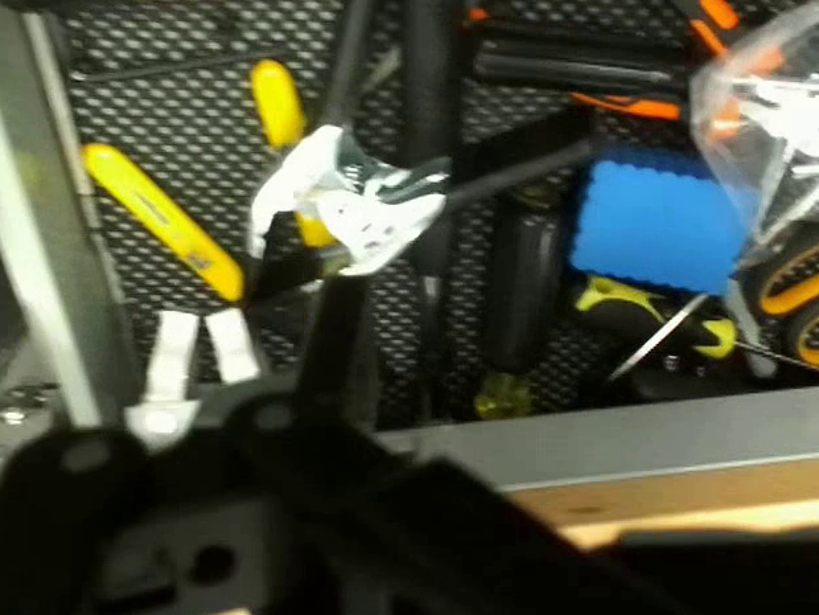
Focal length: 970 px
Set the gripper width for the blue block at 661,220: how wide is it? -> about 7.2 cm
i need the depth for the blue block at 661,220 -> about 39.0 cm
